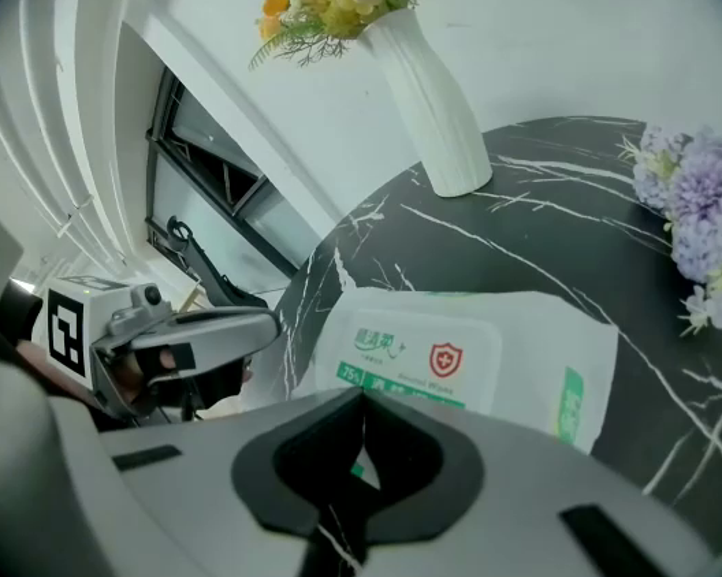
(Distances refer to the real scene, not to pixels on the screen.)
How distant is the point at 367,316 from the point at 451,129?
0.239m

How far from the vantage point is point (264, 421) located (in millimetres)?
65

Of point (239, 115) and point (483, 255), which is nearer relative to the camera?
point (483, 255)

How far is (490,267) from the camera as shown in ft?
0.543

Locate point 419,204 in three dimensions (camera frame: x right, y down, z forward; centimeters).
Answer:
(9.2, -13.5, 31.0)

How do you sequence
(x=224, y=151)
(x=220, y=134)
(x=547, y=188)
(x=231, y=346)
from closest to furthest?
1. (x=231, y=346)
2. (x=547, y=188)
3. (x=220, y=134)
4. (x=224, y=151)

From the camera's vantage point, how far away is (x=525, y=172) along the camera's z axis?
20.7 centimetres

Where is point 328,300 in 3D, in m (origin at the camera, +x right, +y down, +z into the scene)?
(-0.045, 0.016, 0.285)

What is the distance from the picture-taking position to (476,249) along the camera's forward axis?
0.613ft

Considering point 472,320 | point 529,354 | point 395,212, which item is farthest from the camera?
point 395,212

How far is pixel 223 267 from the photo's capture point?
91.92 inches

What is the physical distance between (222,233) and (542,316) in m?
2.175

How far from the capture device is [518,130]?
0.924 feet

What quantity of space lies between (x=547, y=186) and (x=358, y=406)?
290mm

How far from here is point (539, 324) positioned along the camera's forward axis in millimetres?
78

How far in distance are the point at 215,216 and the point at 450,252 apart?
1.933m

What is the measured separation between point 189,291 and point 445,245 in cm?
267.3

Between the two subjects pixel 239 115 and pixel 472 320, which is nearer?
pixel 472 320

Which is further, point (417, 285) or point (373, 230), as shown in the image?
point (373, 230)

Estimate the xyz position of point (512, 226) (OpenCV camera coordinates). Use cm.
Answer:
(15.2, -6.4, 17.5)

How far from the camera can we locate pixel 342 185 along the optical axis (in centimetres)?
62.3

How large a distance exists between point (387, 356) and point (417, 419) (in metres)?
0.042

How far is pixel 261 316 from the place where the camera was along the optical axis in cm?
14.7
